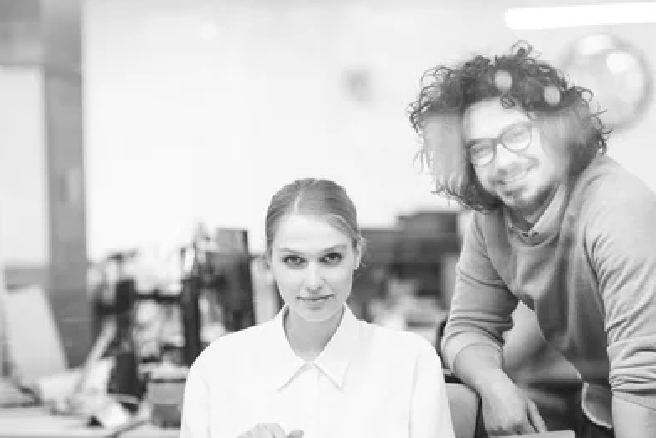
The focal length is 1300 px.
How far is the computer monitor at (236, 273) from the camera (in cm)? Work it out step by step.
Edge pixels: (227, 228), (240, 329)
Real size ≈ 33.7 cm
Size in the image = √((240 - 227)² + (329 - 228)²) = 102 px
Distance = focal length · real size / size in the image = 1300 · 33.7 / 102 = 429.5 cm
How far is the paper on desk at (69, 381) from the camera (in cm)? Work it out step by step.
Edge pixels: (37, 389), (113, 366)
Real size ≈ 30.6 cm
Size in the image = √((113 - 37)² + (389 - 366)²) = 79 px
Distance = focal length · real size / size in the image = 1300 · 30.6 / 79 = 503.5 cm
